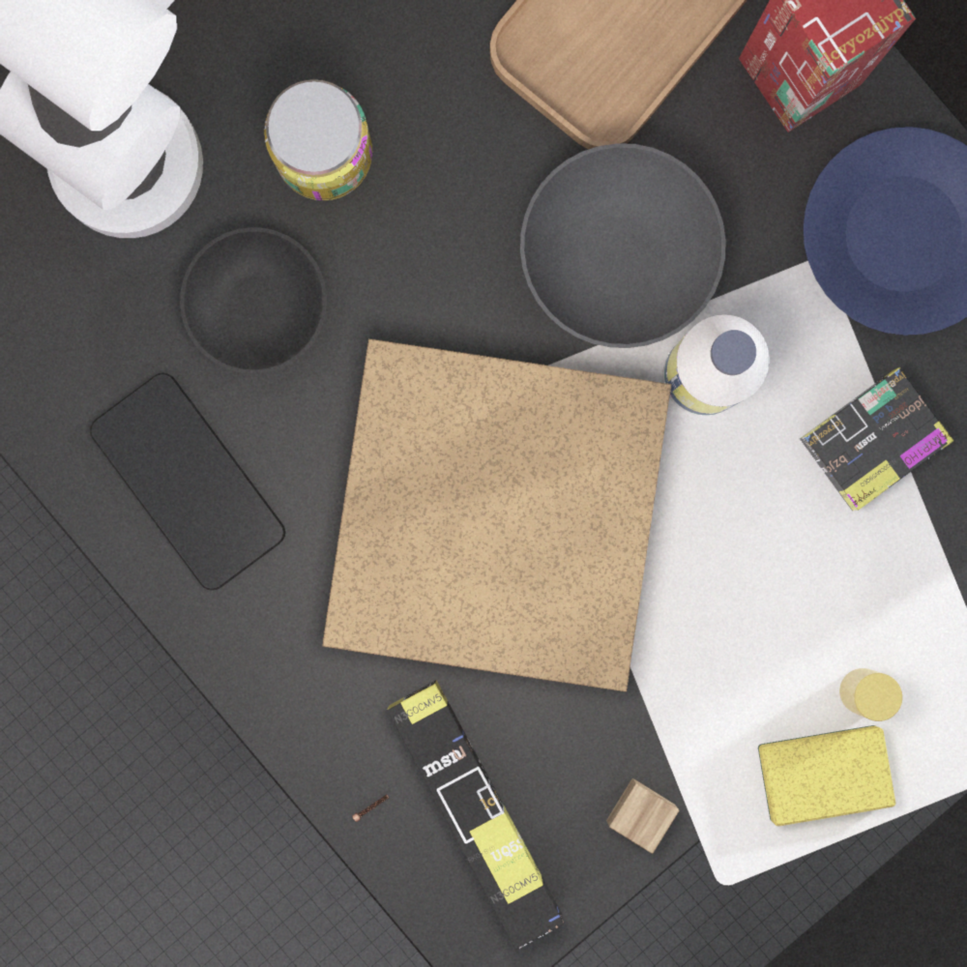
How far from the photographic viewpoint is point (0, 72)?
1616 mm

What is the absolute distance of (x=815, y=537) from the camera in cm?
160.6

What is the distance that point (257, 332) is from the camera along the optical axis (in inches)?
63.22

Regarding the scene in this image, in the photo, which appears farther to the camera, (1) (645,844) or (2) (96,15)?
(1) (645,844)

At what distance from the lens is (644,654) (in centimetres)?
160.3

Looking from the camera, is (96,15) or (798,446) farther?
(798,446)

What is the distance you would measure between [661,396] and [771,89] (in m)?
0.25

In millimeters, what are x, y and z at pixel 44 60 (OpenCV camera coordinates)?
(-262, -253, 1256)

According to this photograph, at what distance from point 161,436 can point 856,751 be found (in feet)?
1.89

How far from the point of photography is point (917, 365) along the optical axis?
5.283 ft

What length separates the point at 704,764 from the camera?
5.251ft

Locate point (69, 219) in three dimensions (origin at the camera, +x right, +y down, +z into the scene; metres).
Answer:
(-0.318, -0.203, 1.612)

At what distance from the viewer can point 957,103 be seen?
2.07 metres

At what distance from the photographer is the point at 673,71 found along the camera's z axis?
63.53 inches

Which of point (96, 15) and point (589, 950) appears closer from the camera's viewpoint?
point (96, 15)

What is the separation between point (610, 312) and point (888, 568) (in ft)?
0.94

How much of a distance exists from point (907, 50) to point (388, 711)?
3.069 feet
